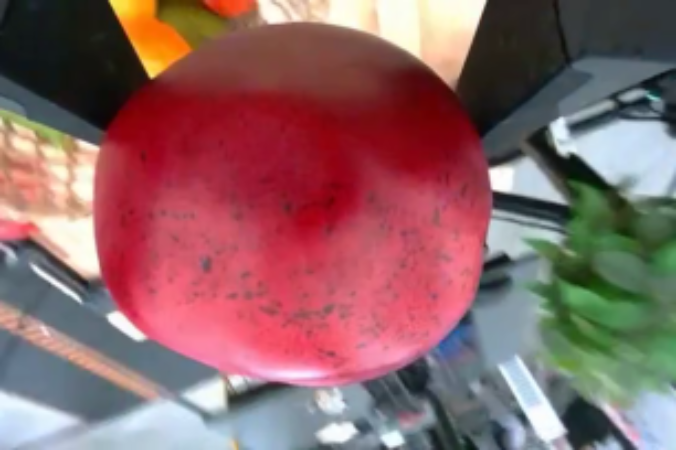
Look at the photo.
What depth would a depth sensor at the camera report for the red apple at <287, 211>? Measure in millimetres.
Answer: 64 mm
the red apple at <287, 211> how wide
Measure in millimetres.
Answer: 74 mm
